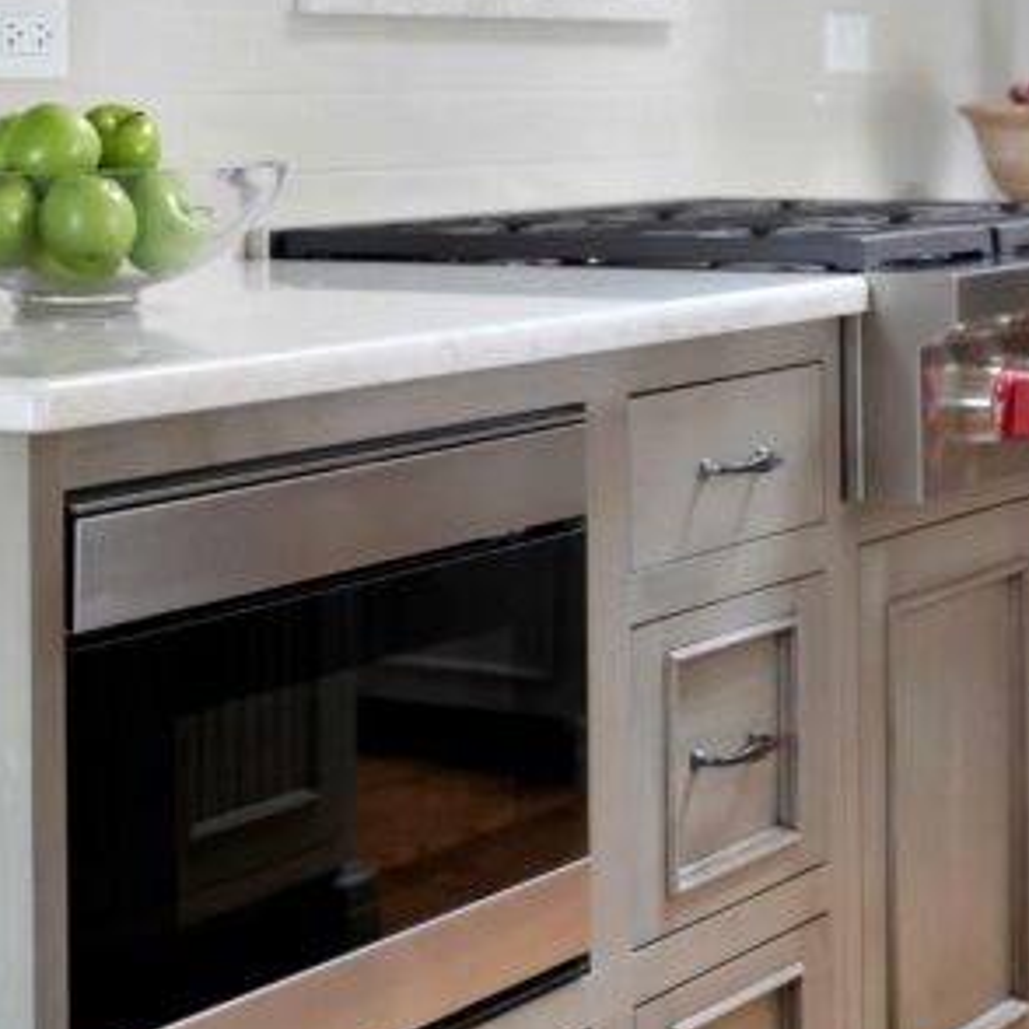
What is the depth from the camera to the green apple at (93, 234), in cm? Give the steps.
Opposite edges: (86, 173), (86, 282)
Physical span across the line of sight ≈ 7.7 cm
Span in the image = 282 - 173 = 109 px
Focal length ≈ 3220 px
Distance from the camera = focal length · physical span / span in the image = 3220 · 7.7 / 109 = 227.5 cm
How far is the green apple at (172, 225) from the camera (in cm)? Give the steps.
Opposite edges: (165, 168), (165, 280)
Physical span across the line of sight ≈ 8.1 cm
Span in the image = 280 - 168 = 112 px
Distance from the camera = focal length · physical span / span in the image = 3220 · 8.1 / 112 = 232.9 cm
